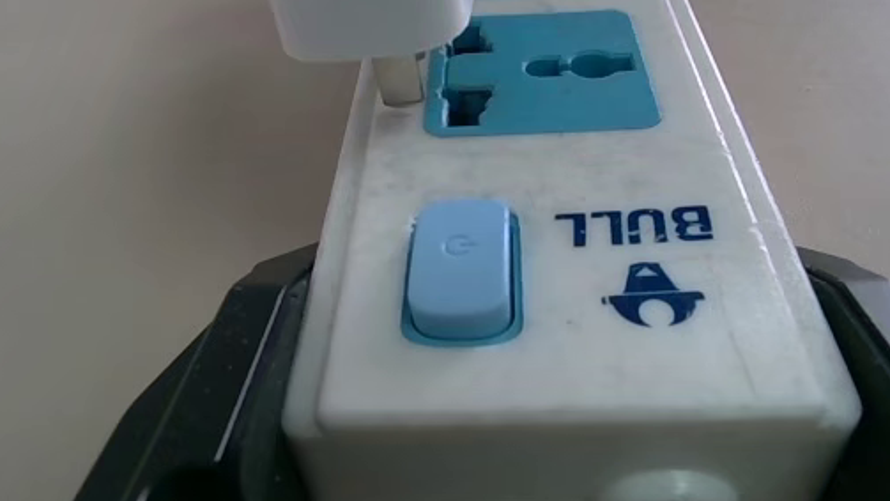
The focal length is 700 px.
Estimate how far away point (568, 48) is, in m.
0.109
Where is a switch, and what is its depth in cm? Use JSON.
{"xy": [462, 271], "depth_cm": 7.5}
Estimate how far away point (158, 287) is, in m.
0.115
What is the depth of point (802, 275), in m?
0.076
